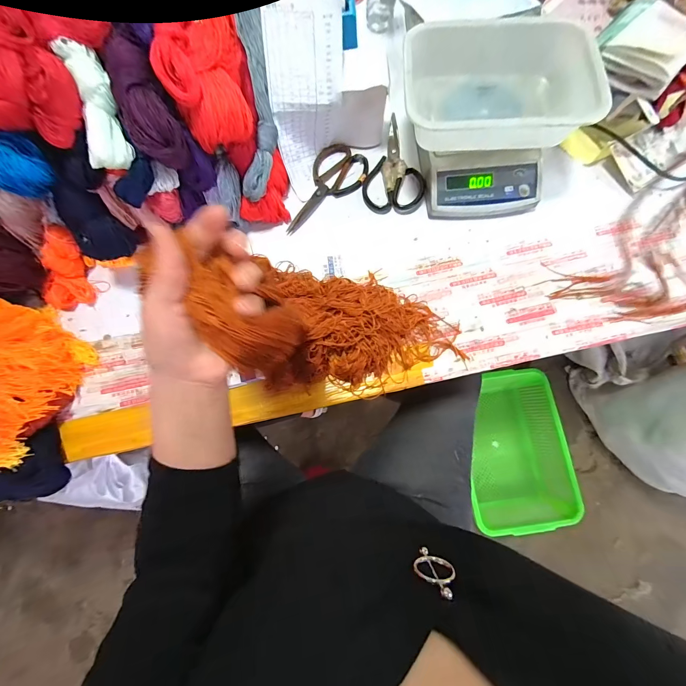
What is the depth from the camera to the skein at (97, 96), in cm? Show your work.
Edges: (72, 40), (117, 170)
True span parallel to the image plane ~ 17.5 cm
Apparent span = sqrt((117 - 72)**2 + (170 - 40)**2) = 138 px
Focal length ~ 320 px
Depth = focal length * true span / apparent span = 320 * 17.5 / 138 = 40.6 cm
